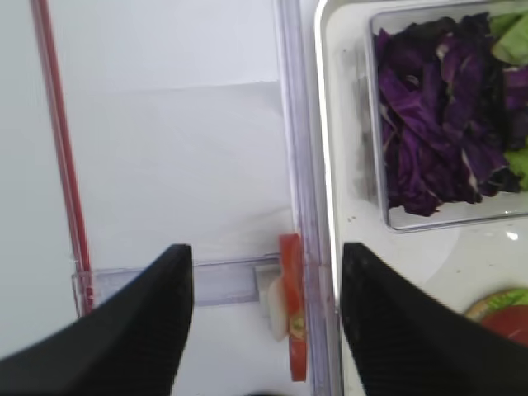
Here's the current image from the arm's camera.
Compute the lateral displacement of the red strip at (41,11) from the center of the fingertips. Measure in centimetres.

15.0 centimetres left.

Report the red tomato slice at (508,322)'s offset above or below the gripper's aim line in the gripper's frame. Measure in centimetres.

13.0 centimetres down.

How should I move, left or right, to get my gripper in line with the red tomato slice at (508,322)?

Right.

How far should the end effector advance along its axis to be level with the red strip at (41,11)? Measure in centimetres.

About 19.6 centimetres.

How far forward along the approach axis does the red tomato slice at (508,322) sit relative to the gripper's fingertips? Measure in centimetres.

About 12.7 centimetres.

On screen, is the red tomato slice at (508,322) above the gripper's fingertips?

No.

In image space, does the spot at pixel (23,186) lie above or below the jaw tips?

Above.

